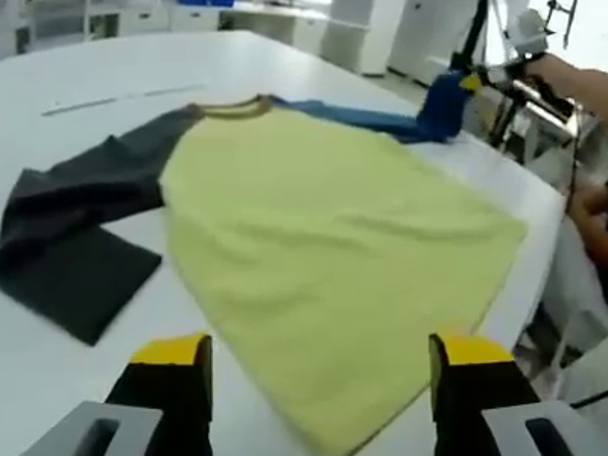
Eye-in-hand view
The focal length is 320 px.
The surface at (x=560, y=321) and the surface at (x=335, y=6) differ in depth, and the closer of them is the surface at (x=560, y=321).
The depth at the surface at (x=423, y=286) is 24.7cm.
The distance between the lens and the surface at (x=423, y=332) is 21.3cm.
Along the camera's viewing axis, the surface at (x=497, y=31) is 65.8cm out.
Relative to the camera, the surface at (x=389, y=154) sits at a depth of 42.1cm.
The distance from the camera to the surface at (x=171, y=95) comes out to 44.8cm.
